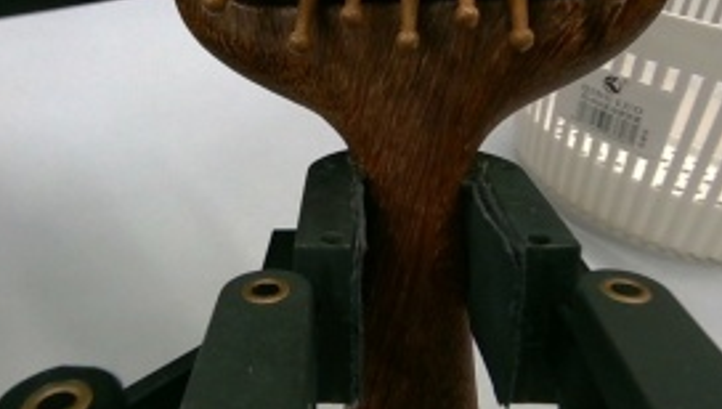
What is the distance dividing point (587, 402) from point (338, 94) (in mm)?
53

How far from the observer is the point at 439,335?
8.9cm

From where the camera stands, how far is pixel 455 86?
0.272 feet

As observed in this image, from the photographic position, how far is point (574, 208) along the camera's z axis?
268 mm

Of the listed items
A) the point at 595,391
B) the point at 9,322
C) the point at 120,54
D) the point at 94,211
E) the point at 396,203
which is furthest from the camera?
the point at 120,54

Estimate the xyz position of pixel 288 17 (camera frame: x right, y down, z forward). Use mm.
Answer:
(-11, -28, 84)

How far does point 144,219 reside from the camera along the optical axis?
0.846 ft

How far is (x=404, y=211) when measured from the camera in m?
0.088

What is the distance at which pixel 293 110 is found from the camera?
1.109 ft

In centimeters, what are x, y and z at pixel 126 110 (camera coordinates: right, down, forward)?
(-13.7, -5.5, 33.3)

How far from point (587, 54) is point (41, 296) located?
0.216 meters

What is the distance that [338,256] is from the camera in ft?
0.235

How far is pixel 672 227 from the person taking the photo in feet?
0.775

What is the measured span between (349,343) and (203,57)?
35.6cm

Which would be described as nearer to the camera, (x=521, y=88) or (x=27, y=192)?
(x=521, y=88)

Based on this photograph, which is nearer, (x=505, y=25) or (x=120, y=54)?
(x=505, y=25)

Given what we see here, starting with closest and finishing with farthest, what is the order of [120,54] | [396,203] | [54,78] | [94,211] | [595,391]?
1. [595,391]
2. [396,203]
3. [94,211]
4. [54,78]
5. [120,54]

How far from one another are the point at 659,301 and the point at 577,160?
0.198m

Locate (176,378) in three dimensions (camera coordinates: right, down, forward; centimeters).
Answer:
(-2.1, 2.0, 6.8)

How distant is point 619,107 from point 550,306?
0.176 meters

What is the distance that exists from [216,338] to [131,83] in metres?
0.337

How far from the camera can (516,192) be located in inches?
3.36

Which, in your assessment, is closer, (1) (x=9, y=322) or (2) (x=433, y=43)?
(2) (x=433, y=43)
